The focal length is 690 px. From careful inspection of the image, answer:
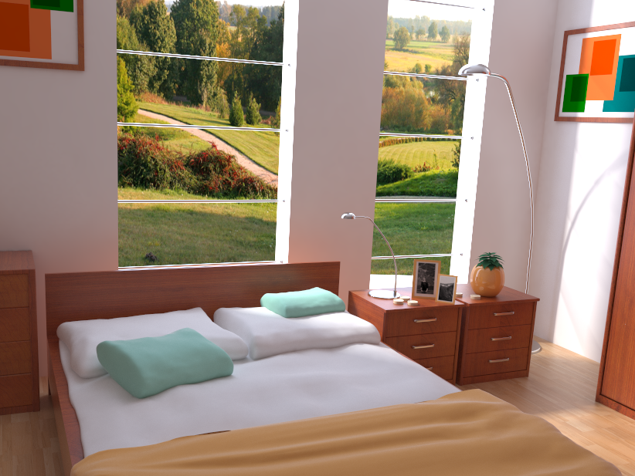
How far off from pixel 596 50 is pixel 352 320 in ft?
6.98

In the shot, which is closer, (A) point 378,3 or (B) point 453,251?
(A) point 378,3

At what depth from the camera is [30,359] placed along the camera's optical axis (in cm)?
282

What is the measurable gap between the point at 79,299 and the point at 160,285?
36 cm

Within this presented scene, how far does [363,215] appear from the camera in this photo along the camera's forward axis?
383cm

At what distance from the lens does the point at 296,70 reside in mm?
3519

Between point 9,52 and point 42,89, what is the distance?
0.20 meters

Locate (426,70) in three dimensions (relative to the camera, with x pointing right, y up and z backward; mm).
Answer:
(907, 1401, -5800)

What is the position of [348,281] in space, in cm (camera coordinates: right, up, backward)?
(18, -25, -386)

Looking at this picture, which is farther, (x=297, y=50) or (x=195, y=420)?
(x=297, y=50)

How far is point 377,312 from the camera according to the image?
3217mm

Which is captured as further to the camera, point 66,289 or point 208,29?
point 208,29

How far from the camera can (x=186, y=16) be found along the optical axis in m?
5.28

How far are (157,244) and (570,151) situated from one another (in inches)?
124

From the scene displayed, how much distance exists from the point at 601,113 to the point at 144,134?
3.25 meters

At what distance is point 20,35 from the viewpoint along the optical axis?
297 centimetres

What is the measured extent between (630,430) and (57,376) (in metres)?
2.41

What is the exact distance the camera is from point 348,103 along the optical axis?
3.67 m

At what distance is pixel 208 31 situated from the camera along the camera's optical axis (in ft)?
17.6

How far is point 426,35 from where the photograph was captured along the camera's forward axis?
576 cm

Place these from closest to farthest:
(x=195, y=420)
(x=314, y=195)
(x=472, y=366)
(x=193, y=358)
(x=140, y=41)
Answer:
(x=195, y=420) → (x=193, y=358) → (x=472, y=366) → (x=314, y=195) → (x=140, y=41)

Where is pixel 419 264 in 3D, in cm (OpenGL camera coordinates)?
(50, -13, -340)

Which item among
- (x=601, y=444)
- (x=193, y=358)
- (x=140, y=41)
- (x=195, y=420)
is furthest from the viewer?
(x=140, y=41)
